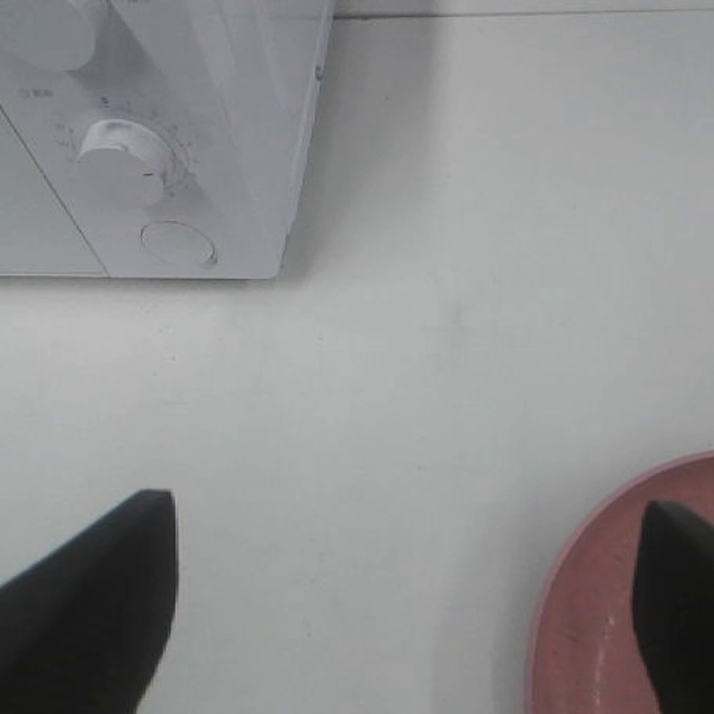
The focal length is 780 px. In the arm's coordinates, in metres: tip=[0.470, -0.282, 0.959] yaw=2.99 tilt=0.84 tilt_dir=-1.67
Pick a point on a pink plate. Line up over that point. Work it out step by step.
Pink plate: pixel (592, 625)
Going straight down, the gripper lands at: (430, 677)
Offset right in the image ≈ 0.067 m
Offset up in the image ≈ 0.019 m
Image right, in the arm's axes = (cos(yaw), sin(yaw)) = (cos(2.99), sin(2.99)) = (-0.989, 0.151)
Image up, in the arm's axes = (-sin(yaw), cos(yaw)) = (-0.151, -0.989)
Move = offset right · image right + offset up · image up = 0.067 · (-0.989, 0.151) + 0.019 · (-0.151, -0.989) = (-0.069, -0.009) m
New position = tip + move = (0.470, -0.282) + (-0.069, -0.009) = (0.401, -0.291) m
Length of the move = √((-0.069)² + (-0.009)²) = 0.070 m
Already lined up (within 0.02 m)? 0.070 ≥ 0.02, so no
